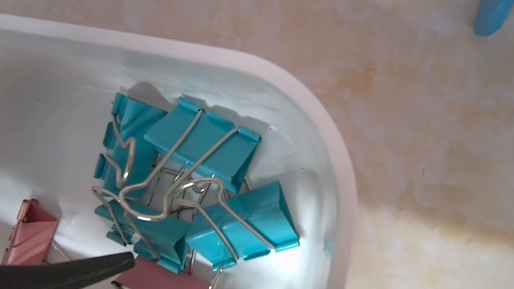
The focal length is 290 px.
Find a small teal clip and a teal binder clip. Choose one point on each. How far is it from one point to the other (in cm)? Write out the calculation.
Small teal clip: at (207, 130), depth ≈ 16.5 cm
Teal binder clip: at (123, 166), depth ≈ 17.5 cm
Offset in the image plane ≈ 5.5 cm
Depth offset = 17.5 - 16.5 = 1.0 cm
Straight-line distance = √(offset in the image plane² + depth offset²) = √(5.5² + 1.0²) = 5.6 cm
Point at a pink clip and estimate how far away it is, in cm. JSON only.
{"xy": [31, 237], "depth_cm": 19.7}
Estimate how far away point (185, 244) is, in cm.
17.2
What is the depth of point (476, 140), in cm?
14.5
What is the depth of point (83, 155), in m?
0.196
